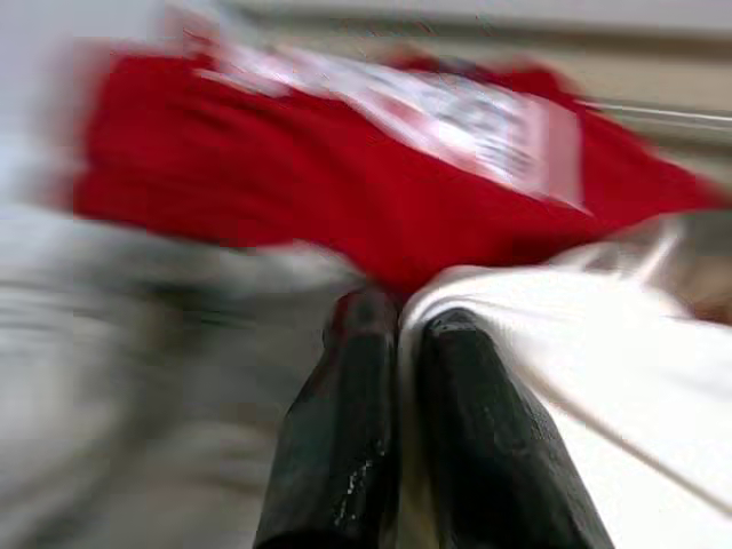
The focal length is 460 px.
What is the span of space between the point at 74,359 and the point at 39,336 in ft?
0.054

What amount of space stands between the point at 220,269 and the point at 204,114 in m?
0.079

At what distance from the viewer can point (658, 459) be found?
90 mm

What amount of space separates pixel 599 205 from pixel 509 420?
23.6 centimetres

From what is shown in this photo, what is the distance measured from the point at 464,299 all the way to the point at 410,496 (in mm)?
41

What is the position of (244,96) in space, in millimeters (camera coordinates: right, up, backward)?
(-61, 89, -237)

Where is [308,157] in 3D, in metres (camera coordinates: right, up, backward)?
(-0.027, 0.055, -0.225)

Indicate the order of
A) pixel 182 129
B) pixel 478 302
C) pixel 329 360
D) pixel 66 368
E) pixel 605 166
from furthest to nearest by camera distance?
1. pixel 605 166
2. pixel 182 129
3. pixel 66 368
4. pixel 478 302
5. pixel 329 360

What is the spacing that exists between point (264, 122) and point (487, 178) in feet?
0.382

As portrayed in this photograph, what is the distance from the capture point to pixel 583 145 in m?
0.278

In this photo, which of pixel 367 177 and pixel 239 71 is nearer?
pixel 367 177

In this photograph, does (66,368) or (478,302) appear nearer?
(478,302)

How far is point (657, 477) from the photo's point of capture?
0.088 metres

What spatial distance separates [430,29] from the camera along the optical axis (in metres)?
0.331

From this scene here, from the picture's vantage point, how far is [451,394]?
67mm

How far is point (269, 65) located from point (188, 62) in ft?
0.150

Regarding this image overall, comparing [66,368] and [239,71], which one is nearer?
[66,368]

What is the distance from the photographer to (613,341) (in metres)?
0.102

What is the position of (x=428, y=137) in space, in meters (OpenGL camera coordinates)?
(0.034, 0.069, -0.241)

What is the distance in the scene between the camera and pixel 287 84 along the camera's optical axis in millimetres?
254

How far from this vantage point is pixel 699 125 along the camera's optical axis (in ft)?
1.084

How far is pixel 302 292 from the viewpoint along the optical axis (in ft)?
0.707

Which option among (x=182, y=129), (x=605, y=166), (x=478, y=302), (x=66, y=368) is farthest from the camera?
(x=605, y=166)
